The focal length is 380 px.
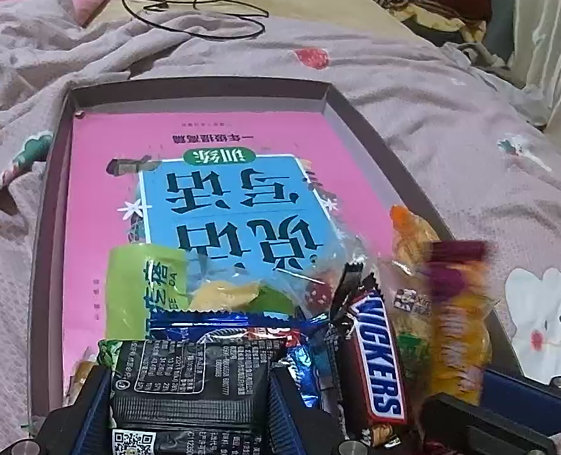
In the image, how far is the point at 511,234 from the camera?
0.29 metres

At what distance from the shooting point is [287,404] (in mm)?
94

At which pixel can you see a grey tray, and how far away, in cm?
(53, 201), 18.6 cm

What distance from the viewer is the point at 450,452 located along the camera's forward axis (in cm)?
12.2

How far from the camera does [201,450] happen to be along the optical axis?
9.0 centimetres

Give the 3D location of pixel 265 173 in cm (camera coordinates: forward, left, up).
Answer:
(26.6, 1.0, 3.8)

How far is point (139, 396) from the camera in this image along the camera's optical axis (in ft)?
0.31

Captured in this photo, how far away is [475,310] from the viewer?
0.12m

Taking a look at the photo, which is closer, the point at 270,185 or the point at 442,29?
the point at 270,185

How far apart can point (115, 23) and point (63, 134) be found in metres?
0.30

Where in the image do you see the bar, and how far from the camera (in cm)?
[455, 325], 12.5 cm

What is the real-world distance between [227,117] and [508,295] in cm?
25.4

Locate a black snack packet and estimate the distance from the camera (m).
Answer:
(190, 381), 0.101 m

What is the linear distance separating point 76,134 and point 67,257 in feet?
0.38

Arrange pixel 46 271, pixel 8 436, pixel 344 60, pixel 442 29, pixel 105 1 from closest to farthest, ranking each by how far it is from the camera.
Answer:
1. pixel 8 436
2. pixel 46 271
3. pixel 344 60
4. pixel 105 1
5. pixel 442 29

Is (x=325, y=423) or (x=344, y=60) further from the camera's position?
(x=344, y=60)

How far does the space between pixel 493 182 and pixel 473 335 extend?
0.28m

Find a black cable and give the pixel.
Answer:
(196, 5)

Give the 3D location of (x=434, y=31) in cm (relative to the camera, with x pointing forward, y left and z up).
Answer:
(148.3, -73.4, 88.6)

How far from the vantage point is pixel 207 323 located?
0.14m

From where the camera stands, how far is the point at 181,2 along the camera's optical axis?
66.1 cm
